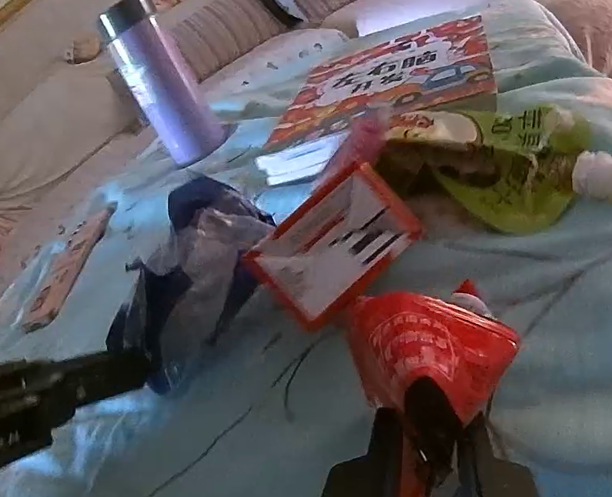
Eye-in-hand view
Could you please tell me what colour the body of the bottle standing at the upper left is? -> The body of the bottle is light purple.
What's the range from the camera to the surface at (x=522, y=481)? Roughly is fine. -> Roughly 3 inches.
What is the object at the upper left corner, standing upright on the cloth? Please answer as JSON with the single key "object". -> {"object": "bottle"}
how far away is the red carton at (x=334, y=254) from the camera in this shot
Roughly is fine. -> Roughly 7 inches from the viewpoint.
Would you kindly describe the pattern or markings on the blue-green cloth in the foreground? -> The cloth is marked with thin, dark, branch-like lines.
